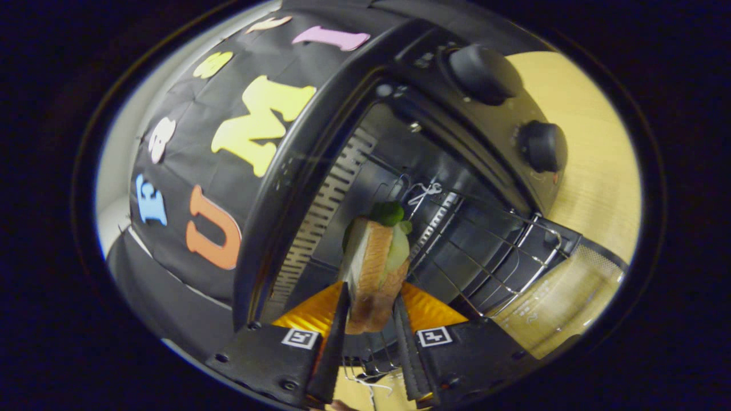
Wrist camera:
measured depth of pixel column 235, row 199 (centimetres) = 48.3
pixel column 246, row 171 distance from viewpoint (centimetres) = 47.1
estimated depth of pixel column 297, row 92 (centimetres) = 42.8
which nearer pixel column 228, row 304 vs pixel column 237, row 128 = pixel column 237, row 128
